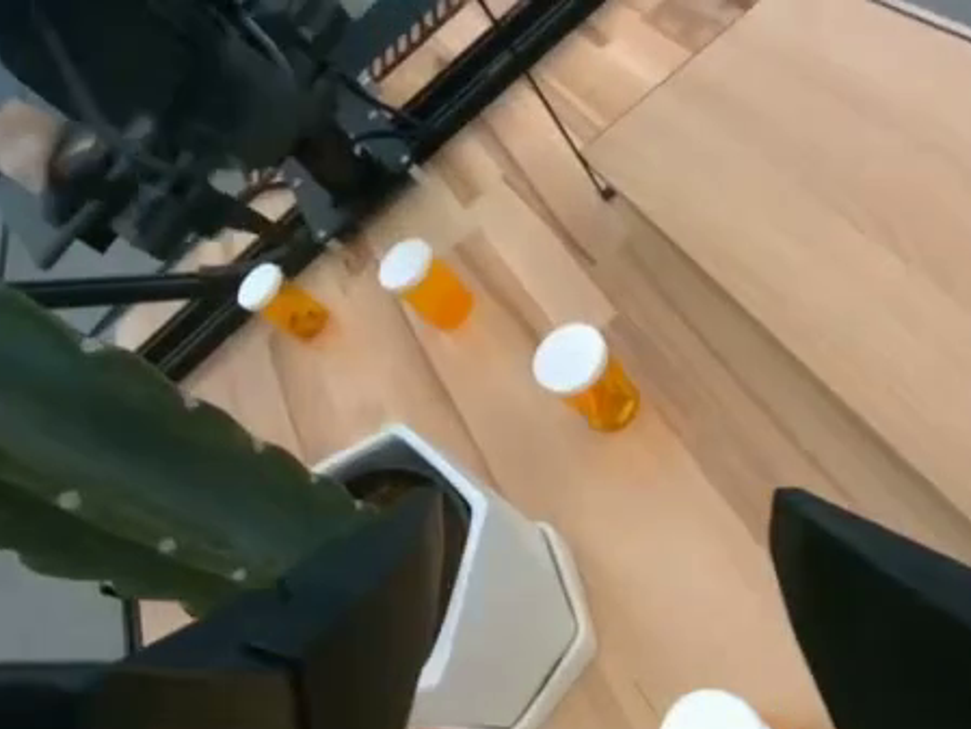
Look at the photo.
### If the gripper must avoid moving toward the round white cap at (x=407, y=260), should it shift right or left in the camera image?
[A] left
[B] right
B

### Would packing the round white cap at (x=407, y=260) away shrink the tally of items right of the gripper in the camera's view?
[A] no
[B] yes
A

